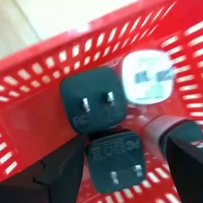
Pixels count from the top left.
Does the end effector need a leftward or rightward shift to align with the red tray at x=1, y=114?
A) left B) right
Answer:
A)
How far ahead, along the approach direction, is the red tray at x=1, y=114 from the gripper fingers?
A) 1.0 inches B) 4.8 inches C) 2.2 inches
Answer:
A)
